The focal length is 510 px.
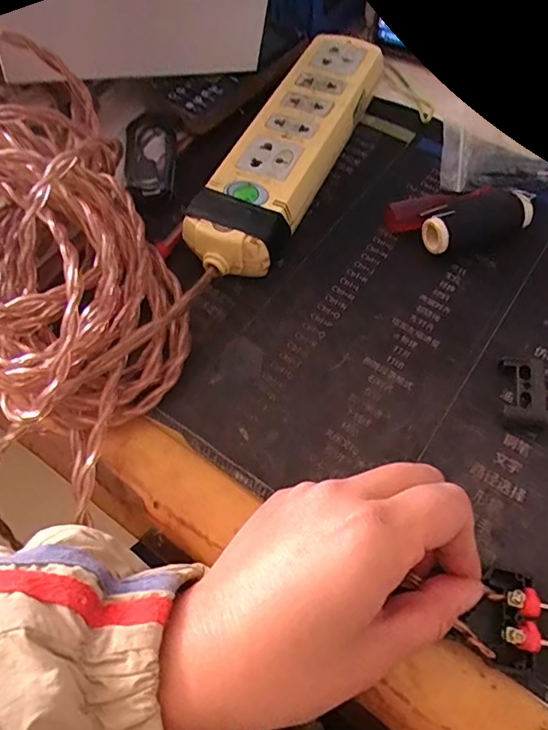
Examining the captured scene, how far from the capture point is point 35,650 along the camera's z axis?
164mm

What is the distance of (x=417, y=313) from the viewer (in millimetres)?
294

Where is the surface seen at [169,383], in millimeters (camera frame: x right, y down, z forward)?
(-55, 10, 270)

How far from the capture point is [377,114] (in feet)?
1.256

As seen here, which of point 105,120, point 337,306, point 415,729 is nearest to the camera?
point 415,729

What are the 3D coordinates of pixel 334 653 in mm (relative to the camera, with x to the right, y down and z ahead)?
(20, 94, 168)

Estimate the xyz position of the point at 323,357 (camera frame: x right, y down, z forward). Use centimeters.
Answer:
(2.7, -0.4, 28.4)

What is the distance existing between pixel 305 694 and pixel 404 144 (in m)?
0.341

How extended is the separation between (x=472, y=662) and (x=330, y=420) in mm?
121

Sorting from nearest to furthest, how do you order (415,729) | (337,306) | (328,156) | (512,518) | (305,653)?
(305,653)
(415,729)
(512,518)
(337,306)
(328,156)

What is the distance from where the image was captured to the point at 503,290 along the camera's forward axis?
11.84 inches

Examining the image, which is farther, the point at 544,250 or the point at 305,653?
the point at 544,250

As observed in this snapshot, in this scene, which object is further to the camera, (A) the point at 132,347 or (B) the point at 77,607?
(A) the point at 132,347

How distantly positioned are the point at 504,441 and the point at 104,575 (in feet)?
0.641

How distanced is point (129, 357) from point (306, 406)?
0.095m

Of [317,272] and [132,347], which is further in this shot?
[317,272]

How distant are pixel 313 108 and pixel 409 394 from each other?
19.9 cm

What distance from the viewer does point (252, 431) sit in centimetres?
26.3

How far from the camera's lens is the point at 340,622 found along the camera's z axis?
0.167 metres

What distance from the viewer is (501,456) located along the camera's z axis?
0.254 metres

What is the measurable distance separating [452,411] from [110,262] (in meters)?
0.192

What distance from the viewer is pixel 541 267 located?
0.308m

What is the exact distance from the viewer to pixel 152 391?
0.875 ft
